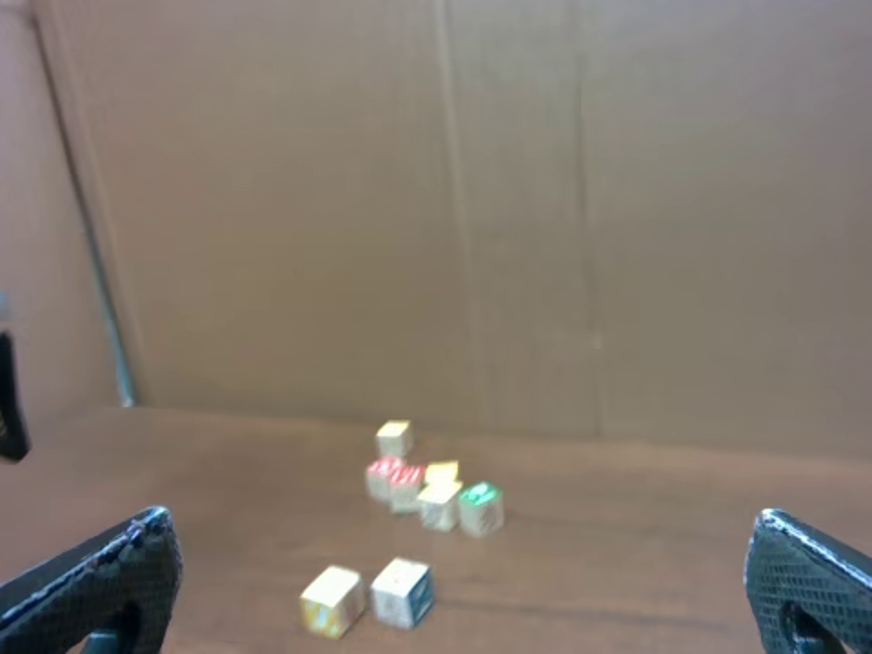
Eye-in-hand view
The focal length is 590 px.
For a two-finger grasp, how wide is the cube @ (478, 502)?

38 mm

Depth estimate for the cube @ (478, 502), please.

504 mm

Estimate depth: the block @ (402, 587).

408 mm

